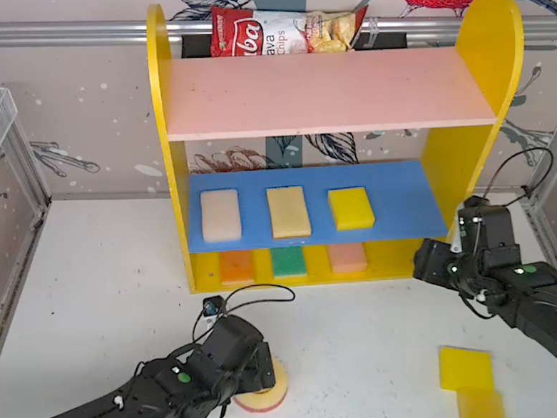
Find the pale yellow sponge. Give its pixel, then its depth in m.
(290, 217), 0.980 m
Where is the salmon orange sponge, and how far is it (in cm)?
(346, 258), 106.7 cm
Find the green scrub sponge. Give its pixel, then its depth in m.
(287, 262), 1.078 m
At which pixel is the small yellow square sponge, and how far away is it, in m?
(351, 207), 0.985 m
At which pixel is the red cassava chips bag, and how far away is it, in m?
(234, 31), 0.879 m
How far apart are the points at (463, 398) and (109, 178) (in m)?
0.89
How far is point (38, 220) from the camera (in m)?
1.23
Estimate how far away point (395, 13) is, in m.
0.95
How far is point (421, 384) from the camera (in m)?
0.94
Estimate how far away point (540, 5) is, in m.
0.94
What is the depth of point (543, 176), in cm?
123.5
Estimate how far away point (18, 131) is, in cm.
112.8
